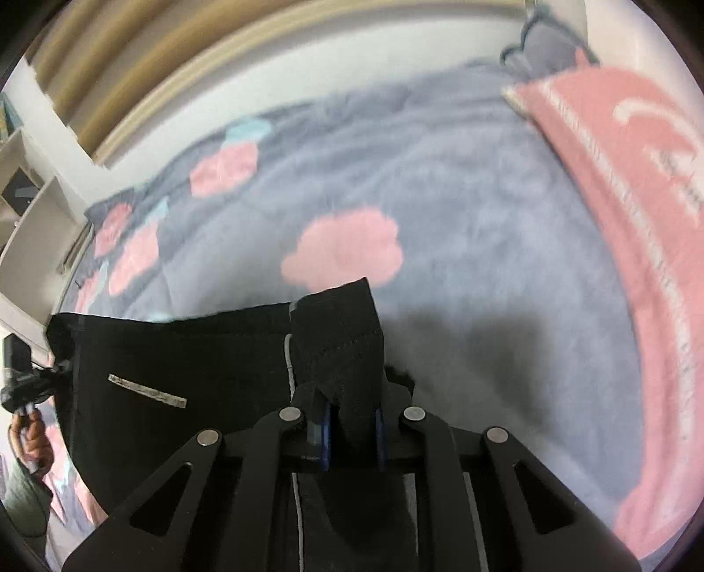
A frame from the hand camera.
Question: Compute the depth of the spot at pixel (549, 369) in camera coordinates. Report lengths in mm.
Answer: Roughly 202 millimeters.

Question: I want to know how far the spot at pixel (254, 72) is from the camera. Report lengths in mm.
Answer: 489 millimeters.

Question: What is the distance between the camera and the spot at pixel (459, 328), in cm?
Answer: I'd estimate 25.4 centimeters.

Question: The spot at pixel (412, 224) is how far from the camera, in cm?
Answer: I'd estimate 32.9 centimeters.

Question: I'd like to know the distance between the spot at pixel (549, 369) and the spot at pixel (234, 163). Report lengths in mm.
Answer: It comes to 683 millimeters.

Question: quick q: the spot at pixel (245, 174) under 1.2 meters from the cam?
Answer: Yes

